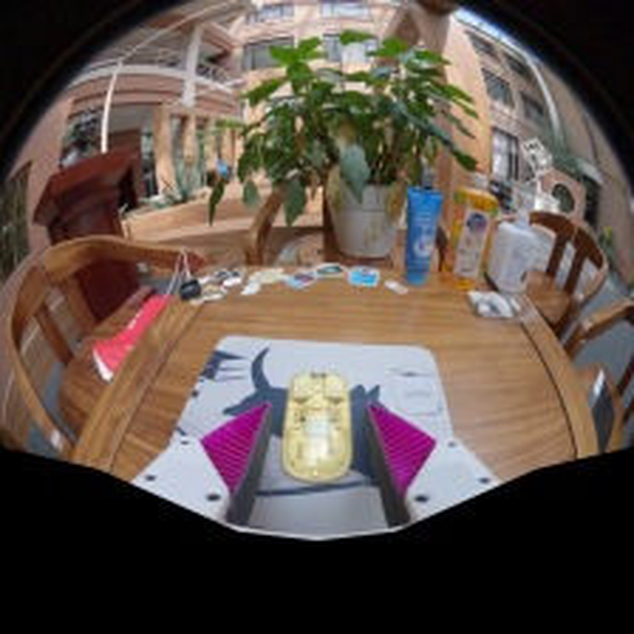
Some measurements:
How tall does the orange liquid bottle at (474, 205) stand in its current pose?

7.5 inches

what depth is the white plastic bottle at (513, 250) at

12.6 inches

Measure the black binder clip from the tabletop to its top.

0.7 inches

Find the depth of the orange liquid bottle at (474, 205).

11.6 inches

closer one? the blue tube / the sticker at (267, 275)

the blue tube

